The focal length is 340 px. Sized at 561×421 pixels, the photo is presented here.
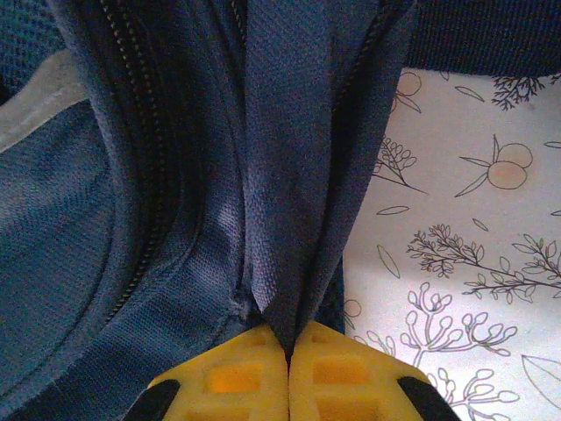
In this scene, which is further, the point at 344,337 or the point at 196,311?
the point at 196,311

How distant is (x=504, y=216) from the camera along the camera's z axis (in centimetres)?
11.0

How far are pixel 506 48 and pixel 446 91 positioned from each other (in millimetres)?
19

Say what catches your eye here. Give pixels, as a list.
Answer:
- open zipper [145,132]

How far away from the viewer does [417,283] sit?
0.121 m

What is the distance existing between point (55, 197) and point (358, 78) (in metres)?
0.108

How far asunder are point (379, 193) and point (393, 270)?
2.8 cm

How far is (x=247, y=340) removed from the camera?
79 millimetres

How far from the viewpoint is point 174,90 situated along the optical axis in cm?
10.1

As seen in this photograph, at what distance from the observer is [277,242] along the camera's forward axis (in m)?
0.080

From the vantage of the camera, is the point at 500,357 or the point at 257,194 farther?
the point at 500,357

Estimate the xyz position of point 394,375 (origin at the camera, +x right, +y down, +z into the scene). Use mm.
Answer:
(21, 31, 64)

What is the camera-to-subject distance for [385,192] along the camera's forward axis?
12.3 cm

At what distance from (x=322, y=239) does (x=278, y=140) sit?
30 millimetres

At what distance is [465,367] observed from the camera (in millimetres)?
118

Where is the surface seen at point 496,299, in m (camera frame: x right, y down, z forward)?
(0.071, 0.030, 0.113)

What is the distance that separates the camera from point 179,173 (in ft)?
0.363

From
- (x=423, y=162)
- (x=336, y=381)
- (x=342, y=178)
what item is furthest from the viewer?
(x=423, y=162)
